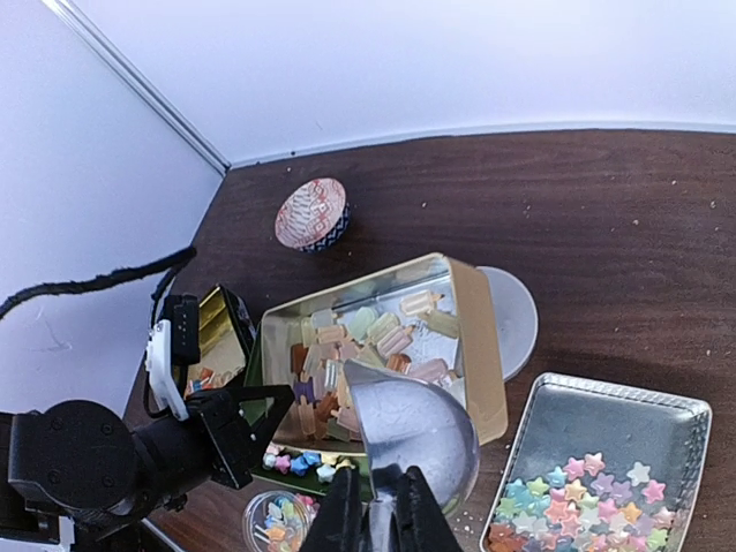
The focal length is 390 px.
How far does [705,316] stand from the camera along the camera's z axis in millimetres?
298

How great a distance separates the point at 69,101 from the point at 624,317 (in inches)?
35.92

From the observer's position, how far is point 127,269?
67.6cm

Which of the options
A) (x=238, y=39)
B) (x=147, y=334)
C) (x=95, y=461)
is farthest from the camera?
(x=147, y=334)

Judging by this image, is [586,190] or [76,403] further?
[586,190]

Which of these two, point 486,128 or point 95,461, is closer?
point 95,461

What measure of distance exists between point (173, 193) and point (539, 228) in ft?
2.355

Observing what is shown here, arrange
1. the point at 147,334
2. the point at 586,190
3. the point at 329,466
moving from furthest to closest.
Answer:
1. the point at 147,334
2. the point at 586,190
3. the point at 329,466

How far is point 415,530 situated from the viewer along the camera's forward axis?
62 millimetres

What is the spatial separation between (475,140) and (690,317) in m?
0.383

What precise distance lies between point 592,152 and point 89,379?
36.16 inches

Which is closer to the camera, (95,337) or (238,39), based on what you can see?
(238,39)

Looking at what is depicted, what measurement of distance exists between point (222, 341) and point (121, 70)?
22.67 inches

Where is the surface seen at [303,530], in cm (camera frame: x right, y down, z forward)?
(-6.8, 26.9, 35.0)

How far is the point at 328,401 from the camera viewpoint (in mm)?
321

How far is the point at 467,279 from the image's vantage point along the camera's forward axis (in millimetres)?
232

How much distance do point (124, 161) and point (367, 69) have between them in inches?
19.88

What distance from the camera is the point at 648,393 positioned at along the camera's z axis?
0.271 m

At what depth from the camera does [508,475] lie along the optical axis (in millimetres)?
318

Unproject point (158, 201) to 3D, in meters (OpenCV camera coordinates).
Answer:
(-0.440, -0.156, 0.733)

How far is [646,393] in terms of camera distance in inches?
10.75

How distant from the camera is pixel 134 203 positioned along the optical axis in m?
0.682

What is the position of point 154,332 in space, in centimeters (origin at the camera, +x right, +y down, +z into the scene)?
(-16.0, 4.2, 26.2)
